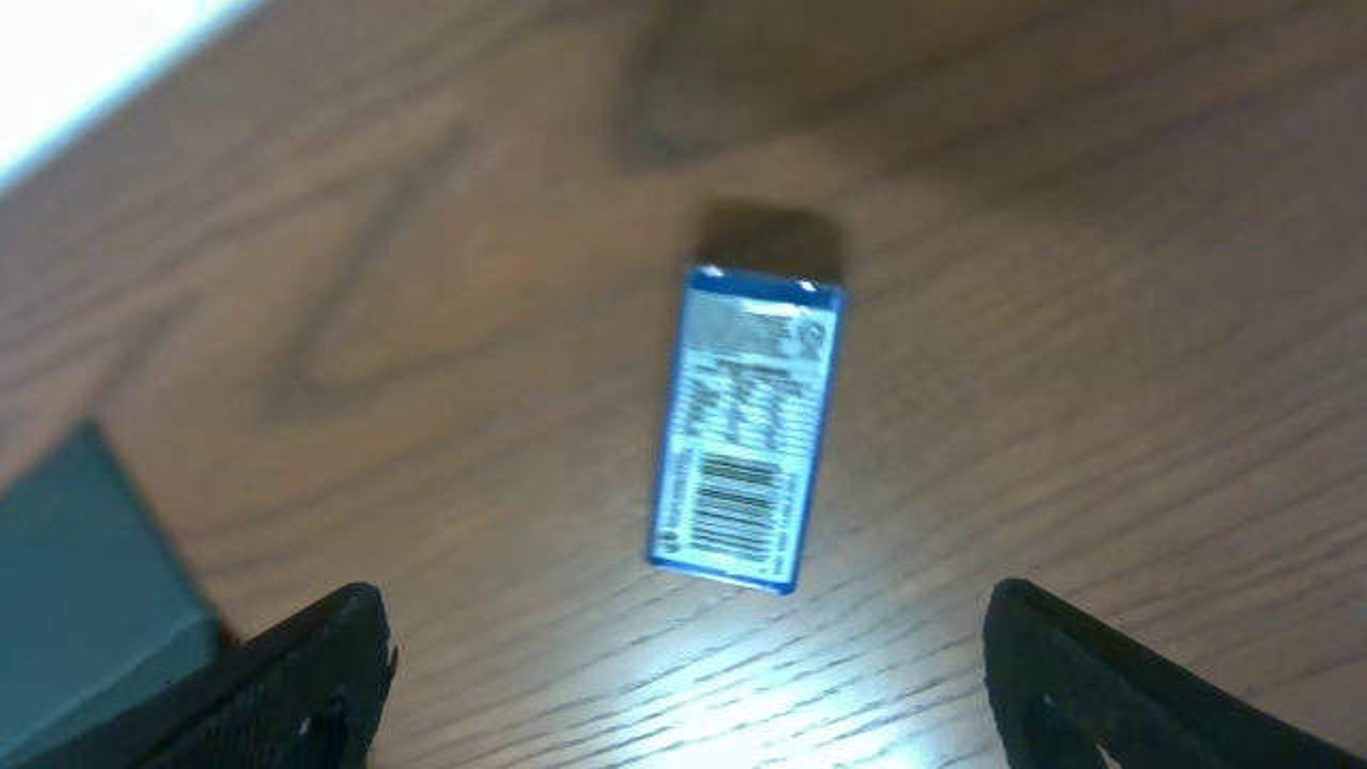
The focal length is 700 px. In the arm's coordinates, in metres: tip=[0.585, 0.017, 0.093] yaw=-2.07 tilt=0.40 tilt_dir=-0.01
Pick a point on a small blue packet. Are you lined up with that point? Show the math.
Small blue packet: pixel (757, 349)
Spot straight below the gripper: (738, 501)
Error right in the picture ≈ 0.004 m
Error up in the picture ≈ 0.037 m
Picture right, in the arm's axes = (cos(yaw), sin(yaw)) = (cos(-2.07), sin(-2.07)) = (-0.479, -0.878)
Picture up, in the arm's axes = (-sin(yaw), cos(yaw)) = (0.878, -0.479)
Move = error right · picture right + error up · picture up = 0.004 · (-0.479, -0.878) + 0.037 · (0.878, -0.479) = (0.031, -0.021) m
Goal = tip + move = (0.585, 0.017) + (0.031, -0.021) = (0.616, -0.004) m
Distance to move = √(0.031² + (-0.021)²) = 0.037 m
Lined up (within 0.02 m)? 0.037 ≥ 0.02, so no
